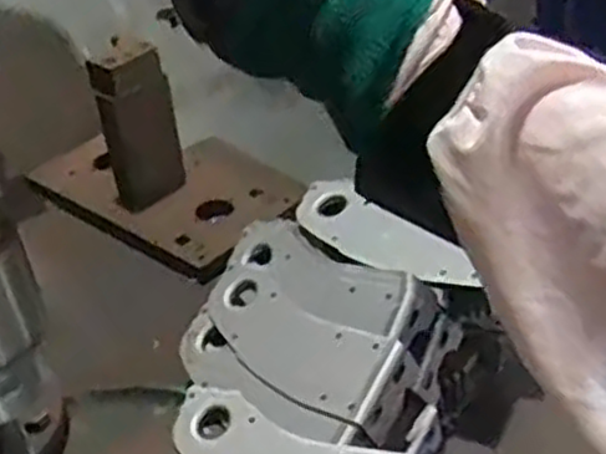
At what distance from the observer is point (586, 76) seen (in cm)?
28.8

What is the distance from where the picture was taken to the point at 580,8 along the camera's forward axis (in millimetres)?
1150

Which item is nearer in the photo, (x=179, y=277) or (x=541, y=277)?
(x=541, y=277)

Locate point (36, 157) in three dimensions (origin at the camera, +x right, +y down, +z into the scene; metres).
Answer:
(-0.398, -0.103, 1.305)

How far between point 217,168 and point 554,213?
0.715 metres

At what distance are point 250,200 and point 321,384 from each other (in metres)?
0.377

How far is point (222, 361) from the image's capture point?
613mm

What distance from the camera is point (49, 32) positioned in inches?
47.82

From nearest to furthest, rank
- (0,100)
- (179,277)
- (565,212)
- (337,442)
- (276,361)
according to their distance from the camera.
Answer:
(565,212)
(337,442)
(276,361)
(179,277)
(0,100)

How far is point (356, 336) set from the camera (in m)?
0.571

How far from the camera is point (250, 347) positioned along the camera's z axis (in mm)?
608

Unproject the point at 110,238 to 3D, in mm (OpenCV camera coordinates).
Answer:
(-193, 11, 870)

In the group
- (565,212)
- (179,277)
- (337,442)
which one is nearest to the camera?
(565,212)

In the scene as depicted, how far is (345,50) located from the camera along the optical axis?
29.8 cm

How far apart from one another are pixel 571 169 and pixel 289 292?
0.369 metres

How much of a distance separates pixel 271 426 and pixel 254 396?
0.032m

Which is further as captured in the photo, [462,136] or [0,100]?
[0,100]

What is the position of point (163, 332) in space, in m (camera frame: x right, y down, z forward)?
(-0.127, 0.096, 0.787)

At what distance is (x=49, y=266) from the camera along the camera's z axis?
2.820 feet

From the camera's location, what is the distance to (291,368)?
0.580 m

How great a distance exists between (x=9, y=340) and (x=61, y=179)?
713 millimetres

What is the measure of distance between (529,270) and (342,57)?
0.308ft

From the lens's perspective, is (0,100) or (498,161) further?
(0,100)
